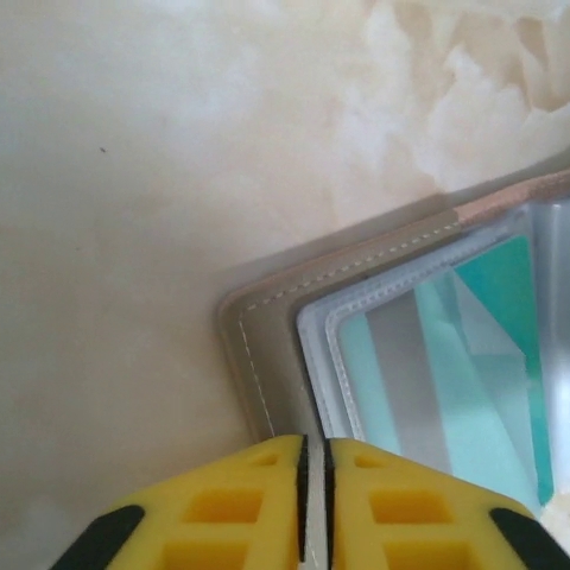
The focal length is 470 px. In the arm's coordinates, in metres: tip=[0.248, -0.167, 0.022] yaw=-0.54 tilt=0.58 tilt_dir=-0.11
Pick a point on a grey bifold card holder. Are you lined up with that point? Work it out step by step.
Grey bifold card holder: at (500, 341)
Spot straight below the gripper: (300, 443)
Offset right in the picture: about 0.054 m
Offset up in the picture: about 0.015 m
Picture right, in the arm's axes = (cos(yaw), sin(yaw)) = (cos(-0.54), sin(-0.54)) = (0.858, -0.514)
Picture up, in the arm's axes = (-sin(yaw), cos(yaw)) = (0.514, 0.858)
Move = offset right * picture right + offset up * picture up = 0.054 * (0.858, -0.514) + 0.015 * (0.514, 0.858) = (0.054, -0.015) m
Target = tip + move = (0.248, -0.167) + (0.054, -0.015) = (0.302, -0.182) m
Length of the move = sqrt(0.054^2 + (-0.015)^2) = 0.056 m
Lined up (within 0.02 m)? 0.056 >= 0.02, so no
